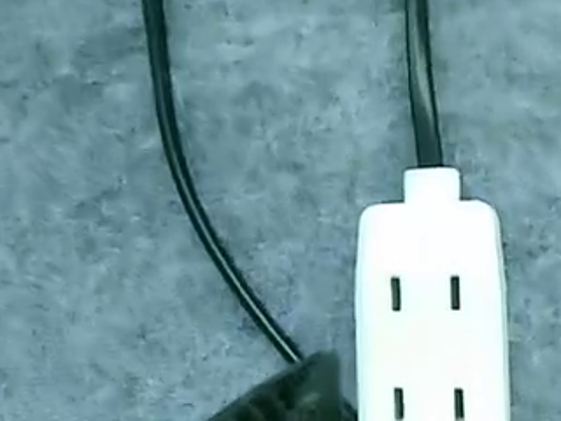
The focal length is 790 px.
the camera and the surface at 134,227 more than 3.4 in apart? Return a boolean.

true

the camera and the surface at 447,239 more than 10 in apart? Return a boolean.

false

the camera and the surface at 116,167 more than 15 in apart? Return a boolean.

false

